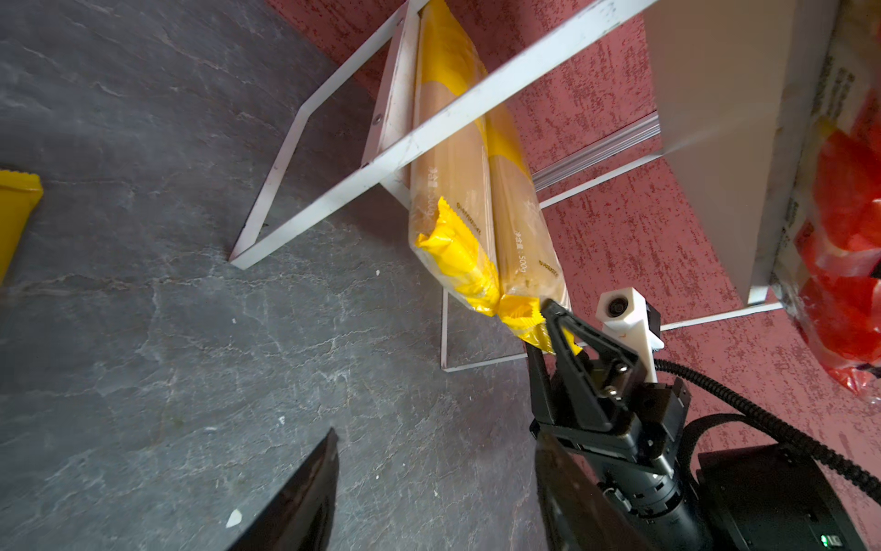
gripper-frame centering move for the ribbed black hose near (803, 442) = 215 millimeters right, 77 millimeters down
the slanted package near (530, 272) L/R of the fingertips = Right
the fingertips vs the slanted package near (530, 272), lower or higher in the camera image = Lower
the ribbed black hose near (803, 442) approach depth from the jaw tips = 57 millimeters
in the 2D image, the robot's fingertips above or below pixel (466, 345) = Below
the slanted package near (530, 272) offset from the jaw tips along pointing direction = 115 millimeters
